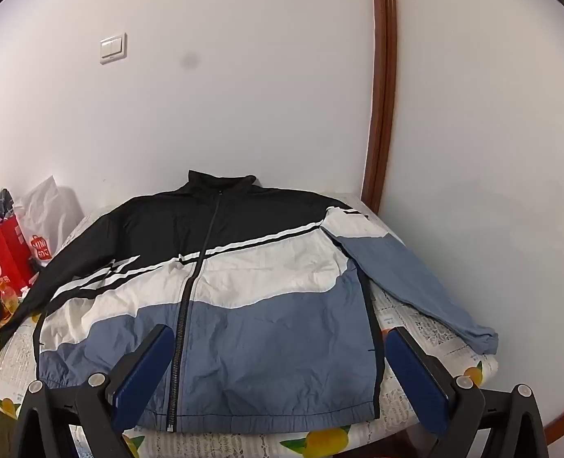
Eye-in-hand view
Work out whether the surface at (134, 75) or the surface at (79, 312) is the more distant one. Reply in plain English.

Checking the surface at (134, 75) against the surface at (79, 312), the farther from the camera turns out to be the surface at (134, 75).

Tell me how far into the scene the surface at (204, 186) sits, measured from the camera. I need it in centimeters. Reply in plain English.

From the viewpoint of this photo, the surface at (204, 186) is 72.4 cm away.

The surface at (314, 331) vs the surface at (456, 257): is the first one nearer the camera?

yes

